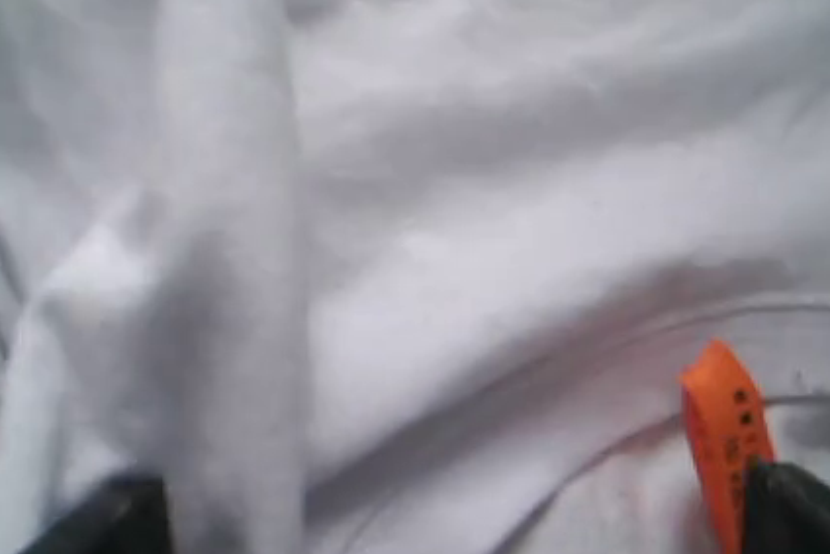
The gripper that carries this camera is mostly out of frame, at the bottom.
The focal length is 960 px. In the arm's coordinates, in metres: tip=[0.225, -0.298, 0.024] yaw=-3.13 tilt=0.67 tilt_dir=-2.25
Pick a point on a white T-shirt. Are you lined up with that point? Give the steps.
White T-shirt: pixel (601, 190)
Going straight down, the gripper lands at: (369, 521)
Offset right in the picture: about 0.046 m
Offset up in the picture: about 0.056 m
Picture right, in the arm's axes = (cos(yaw), sin(yaw)) = (cos(-3.13), sin(-3.13)) = (-1.000, -0.012)
Picture up, in the arm's axes = (-sin(yaw), cos(yaw)) = (0.012, -1.000)
Move = offset right * picture right + offset up * picture up = 0.046 * (-1.000, -0.012) + 0.056 * (0.012, -1.000) = (-0.045, -0.057) m
Goal = tip + move = (0.225, -0.298) + (-0.045, -0.057) = (0.180, -0.355) m
Length of the move = sqrt((-0.045)^2 + (-0.057)^2) = 0.073 m
Lined up (within 0.02 m)? 0.073 >= 0.02, so no
